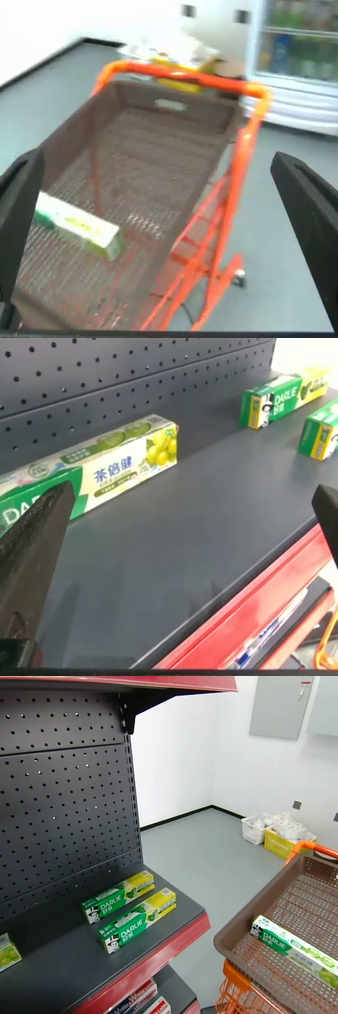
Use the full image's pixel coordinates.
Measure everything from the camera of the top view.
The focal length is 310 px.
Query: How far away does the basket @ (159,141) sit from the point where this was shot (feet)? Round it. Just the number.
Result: 2
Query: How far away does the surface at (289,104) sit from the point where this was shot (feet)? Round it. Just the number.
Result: 6
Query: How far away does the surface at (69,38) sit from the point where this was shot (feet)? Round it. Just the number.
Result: 9
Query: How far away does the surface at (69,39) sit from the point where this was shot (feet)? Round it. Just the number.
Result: 9
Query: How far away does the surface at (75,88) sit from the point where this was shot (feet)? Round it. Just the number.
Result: 7
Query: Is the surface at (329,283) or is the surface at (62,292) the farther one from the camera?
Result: surface at (62,292)
